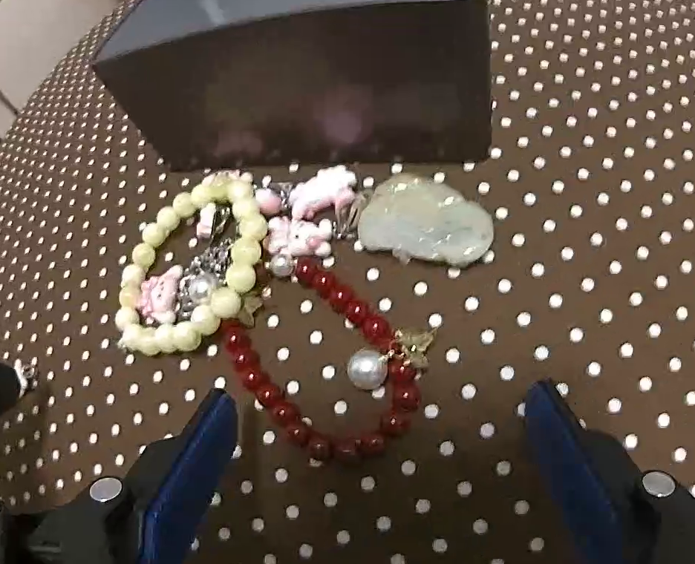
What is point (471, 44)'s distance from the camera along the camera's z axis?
0.381ft

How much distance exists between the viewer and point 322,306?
14.8 cm

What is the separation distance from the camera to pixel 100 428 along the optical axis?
14.8cm

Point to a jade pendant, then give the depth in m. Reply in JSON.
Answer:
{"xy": [430, 229], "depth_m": 0.141}

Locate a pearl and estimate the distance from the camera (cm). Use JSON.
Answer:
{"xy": [369, 369], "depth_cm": 12.8}

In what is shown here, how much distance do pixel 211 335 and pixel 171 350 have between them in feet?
0.05

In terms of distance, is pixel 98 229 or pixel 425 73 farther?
pixel 98 229

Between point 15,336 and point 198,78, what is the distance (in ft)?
0.50

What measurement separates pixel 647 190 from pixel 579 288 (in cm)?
5.0

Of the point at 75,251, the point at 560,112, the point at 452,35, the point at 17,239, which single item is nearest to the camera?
the point at 452,35

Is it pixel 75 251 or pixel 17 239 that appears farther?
pixel 17 239

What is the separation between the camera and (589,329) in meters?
0.12

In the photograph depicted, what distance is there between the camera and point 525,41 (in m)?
0.18

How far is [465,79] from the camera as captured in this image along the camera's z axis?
5.05 inches

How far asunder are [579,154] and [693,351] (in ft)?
0.27

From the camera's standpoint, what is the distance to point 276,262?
15.1 centimetres

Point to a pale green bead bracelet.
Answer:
[192,270]

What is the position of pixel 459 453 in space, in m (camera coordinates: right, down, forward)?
(0.030, 0.047, 0.117)

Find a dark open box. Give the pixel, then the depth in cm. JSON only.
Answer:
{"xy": [311, 47], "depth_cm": 12.7}

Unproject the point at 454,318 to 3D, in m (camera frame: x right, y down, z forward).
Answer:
(0.032, 0.011, 0.135)

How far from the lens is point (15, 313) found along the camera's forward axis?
0.19 metres
